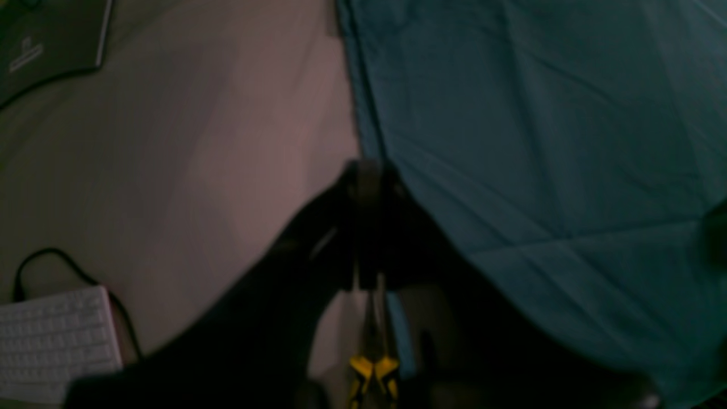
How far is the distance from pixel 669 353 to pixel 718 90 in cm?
24.8

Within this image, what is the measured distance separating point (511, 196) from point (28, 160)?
575 mm

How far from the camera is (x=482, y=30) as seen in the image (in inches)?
12.57

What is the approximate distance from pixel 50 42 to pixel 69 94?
88 millimetres

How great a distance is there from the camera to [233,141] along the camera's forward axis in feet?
1.121

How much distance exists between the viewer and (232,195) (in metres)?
0.335

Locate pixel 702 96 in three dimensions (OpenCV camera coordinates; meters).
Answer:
(0.315, -0.105, 0.284)

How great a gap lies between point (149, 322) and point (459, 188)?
14.03 inches

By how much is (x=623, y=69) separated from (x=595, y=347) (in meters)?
0.265

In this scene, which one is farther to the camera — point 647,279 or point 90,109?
point 90,109

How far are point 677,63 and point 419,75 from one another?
24.6 centimetres

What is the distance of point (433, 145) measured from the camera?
313 millimetres

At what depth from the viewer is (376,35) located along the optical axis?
33.4 cm

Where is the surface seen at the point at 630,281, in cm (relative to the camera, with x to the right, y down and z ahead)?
(23.6, 6.7, 27.6)

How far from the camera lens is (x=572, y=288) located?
11.10 inches

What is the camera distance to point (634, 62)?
29.6 centimetres

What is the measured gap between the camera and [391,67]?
12.91 inches

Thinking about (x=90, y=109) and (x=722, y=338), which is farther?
(x=90, y=109)

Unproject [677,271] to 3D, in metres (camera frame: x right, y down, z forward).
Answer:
(0.276, 0.057, 0.272)

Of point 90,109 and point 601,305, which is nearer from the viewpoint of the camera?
point 601,305

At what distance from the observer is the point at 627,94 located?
0.963 ft
